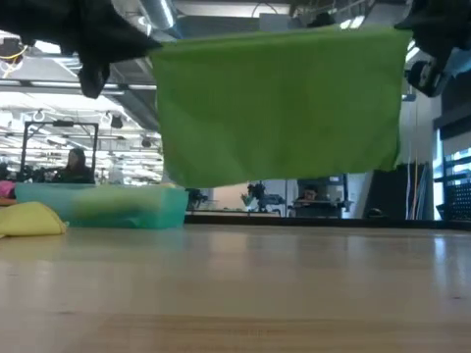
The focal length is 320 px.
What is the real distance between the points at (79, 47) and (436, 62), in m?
0.45
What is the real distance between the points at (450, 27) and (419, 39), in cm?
5.8
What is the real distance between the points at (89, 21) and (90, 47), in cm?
4.6
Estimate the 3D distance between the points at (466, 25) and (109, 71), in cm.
47.5
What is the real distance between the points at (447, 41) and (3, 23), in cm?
50.5
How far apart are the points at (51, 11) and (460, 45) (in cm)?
48.2
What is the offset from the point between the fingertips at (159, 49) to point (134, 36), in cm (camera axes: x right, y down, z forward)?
-2.3, -0.8, -1.7
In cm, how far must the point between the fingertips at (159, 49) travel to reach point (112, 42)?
5.1
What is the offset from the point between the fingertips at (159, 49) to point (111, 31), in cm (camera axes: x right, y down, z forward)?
-4.2, -0.6, -3.2
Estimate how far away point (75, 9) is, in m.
0.33
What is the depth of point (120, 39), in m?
0.35
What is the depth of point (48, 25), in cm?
33.7
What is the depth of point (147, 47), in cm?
36.7
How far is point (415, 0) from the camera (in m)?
0.45
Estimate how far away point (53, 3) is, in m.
0.33
